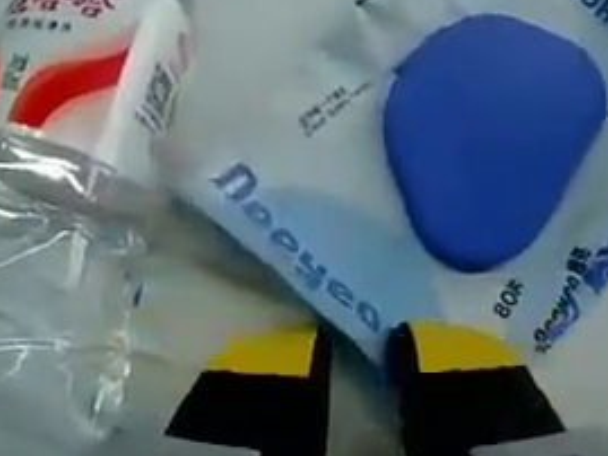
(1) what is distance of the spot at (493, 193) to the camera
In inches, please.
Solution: 5.6 in
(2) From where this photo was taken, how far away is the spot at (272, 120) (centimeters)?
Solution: 14.6 cm
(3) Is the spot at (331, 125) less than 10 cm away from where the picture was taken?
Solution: no
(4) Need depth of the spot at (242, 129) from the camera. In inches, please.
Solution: 5.8 in
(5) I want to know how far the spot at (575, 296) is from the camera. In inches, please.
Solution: 5.6 in
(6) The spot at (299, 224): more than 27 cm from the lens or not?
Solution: no
